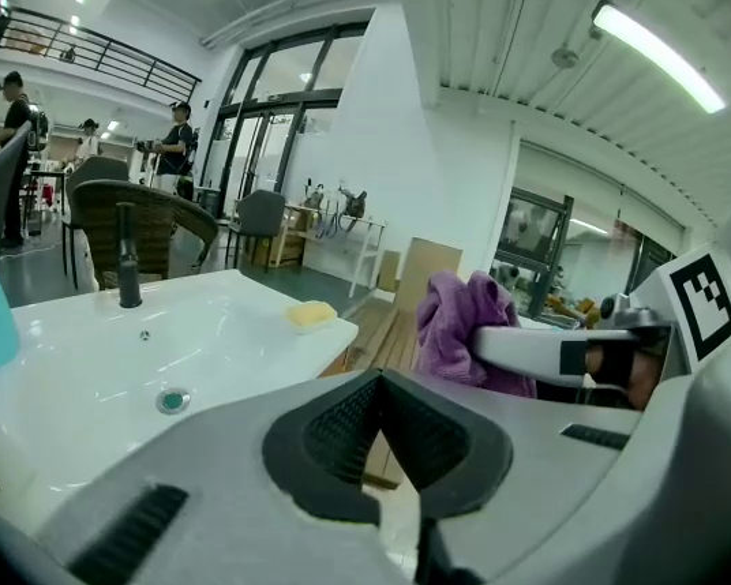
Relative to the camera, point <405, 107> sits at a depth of 6ft.
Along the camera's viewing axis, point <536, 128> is 5ft out.
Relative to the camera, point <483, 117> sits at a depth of 6ft.
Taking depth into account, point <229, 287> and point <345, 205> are 5ft apart.
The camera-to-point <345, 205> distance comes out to 6ft.
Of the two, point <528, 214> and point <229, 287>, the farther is point <528, 214>.
